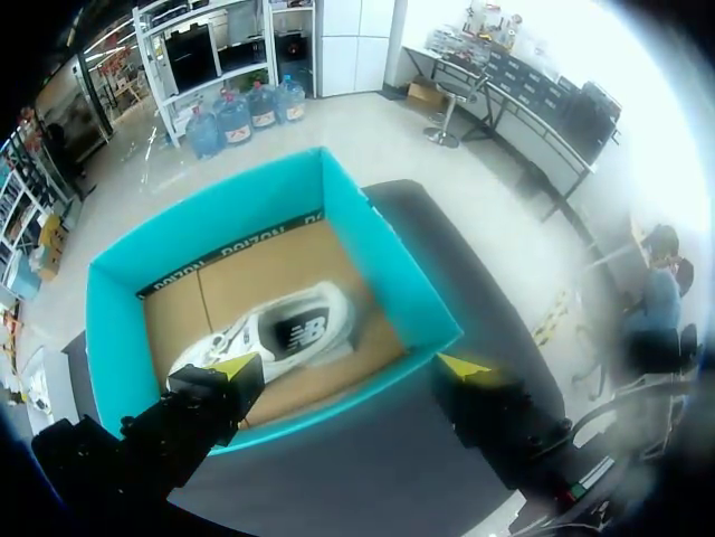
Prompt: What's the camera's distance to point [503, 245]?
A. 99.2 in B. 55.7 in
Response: B. 55.7 in

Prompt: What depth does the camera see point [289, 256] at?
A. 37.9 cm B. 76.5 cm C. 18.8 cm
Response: A. 37.9 cm

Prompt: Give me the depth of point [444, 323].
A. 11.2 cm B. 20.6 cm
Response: B. 20.6 cm

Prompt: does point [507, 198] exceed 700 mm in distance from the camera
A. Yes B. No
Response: A. Yes

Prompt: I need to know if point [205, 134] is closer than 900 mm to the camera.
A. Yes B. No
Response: B. No

